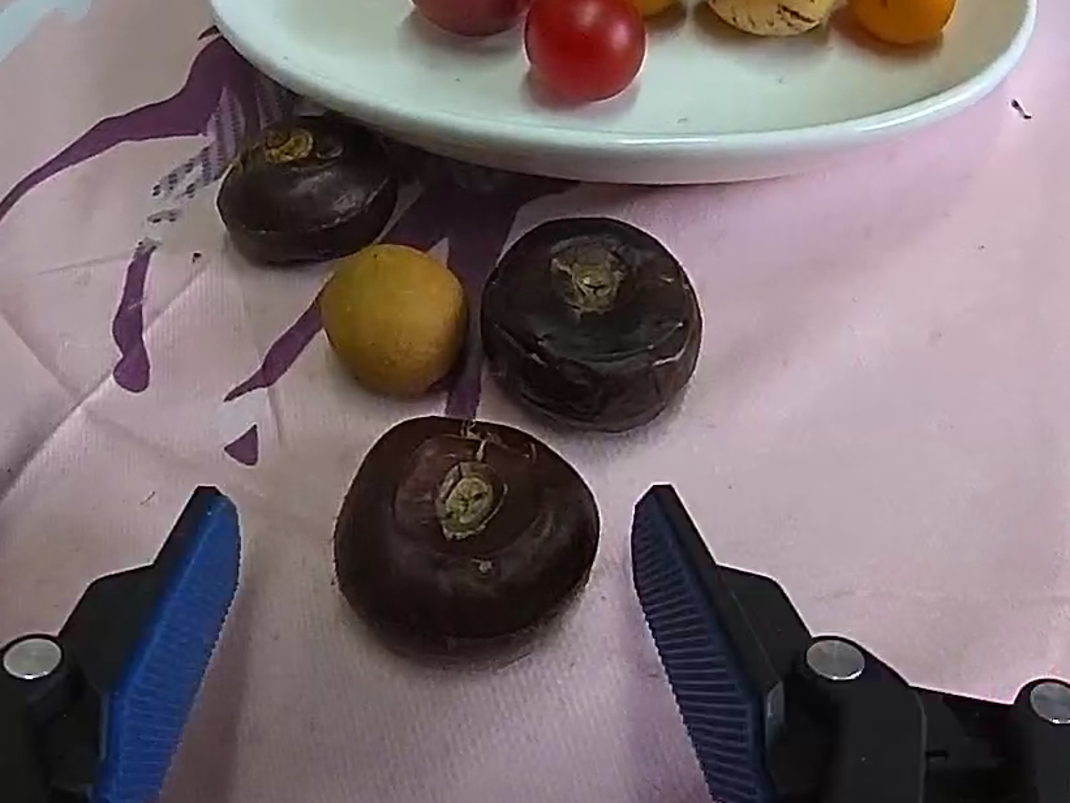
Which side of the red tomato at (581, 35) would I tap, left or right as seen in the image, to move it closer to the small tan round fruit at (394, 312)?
right
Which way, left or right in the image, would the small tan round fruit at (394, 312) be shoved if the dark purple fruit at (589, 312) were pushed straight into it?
left
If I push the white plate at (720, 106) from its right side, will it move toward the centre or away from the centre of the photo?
toward the centre
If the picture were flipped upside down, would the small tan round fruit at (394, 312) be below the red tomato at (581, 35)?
no
